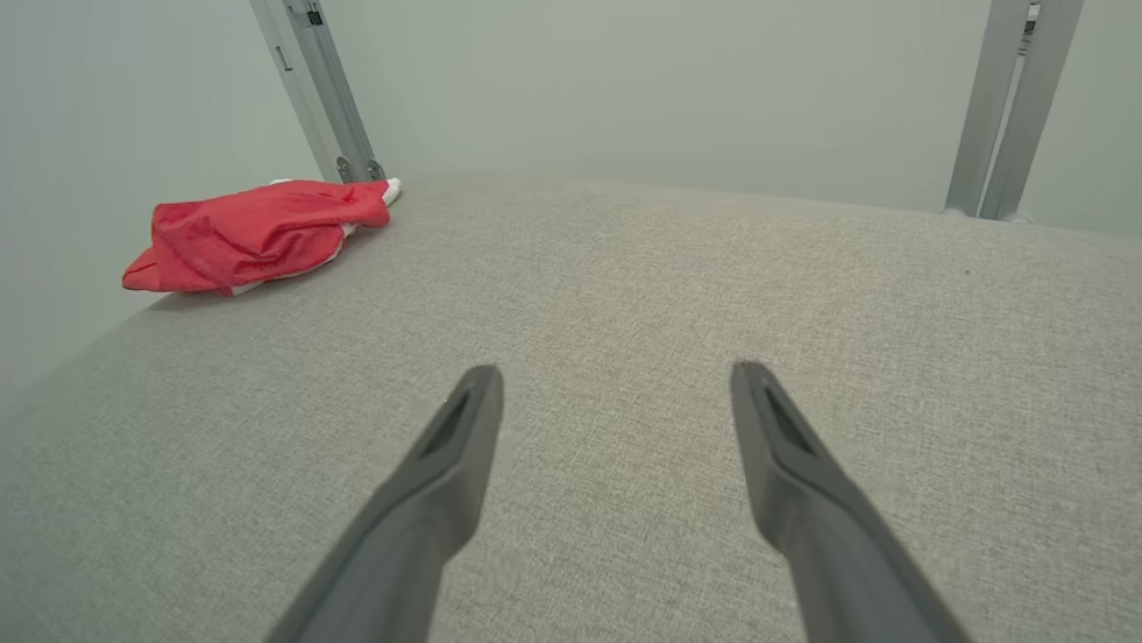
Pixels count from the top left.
* **the garment max extent:** 20.9 cm.
* **the garment depth:** 40.3 cm.
